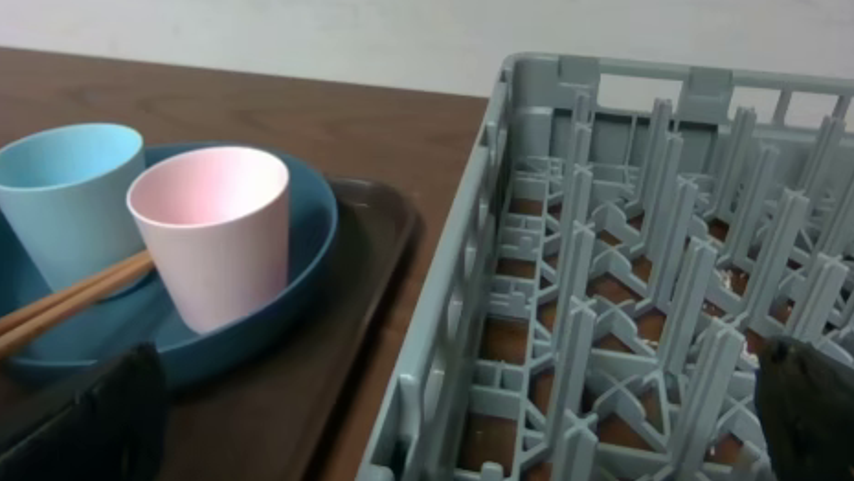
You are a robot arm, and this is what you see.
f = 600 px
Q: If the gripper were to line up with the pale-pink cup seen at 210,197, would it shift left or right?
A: left
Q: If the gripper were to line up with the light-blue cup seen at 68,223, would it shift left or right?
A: left
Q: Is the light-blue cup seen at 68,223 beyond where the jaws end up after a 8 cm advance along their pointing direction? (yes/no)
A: Yes
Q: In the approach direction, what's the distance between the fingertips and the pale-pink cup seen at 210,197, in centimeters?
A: 21.7
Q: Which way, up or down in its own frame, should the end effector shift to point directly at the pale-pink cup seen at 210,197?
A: down
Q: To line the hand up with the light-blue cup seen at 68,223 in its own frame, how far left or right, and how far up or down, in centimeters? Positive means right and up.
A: [-19.1, -7.4]
